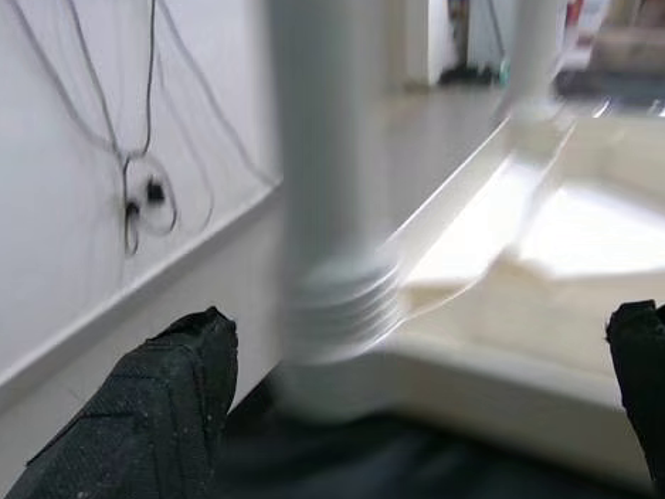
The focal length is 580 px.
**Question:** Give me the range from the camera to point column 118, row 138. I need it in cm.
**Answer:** roughly 135.0cm

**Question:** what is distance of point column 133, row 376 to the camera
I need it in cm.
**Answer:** roughly 7.8cm

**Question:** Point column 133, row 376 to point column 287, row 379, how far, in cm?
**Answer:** roughly 15.5cm

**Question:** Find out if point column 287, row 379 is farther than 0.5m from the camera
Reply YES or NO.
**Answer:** NO

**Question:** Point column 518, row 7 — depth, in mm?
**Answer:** roughly 367mm

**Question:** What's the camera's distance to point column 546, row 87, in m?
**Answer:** roughly 0.382m

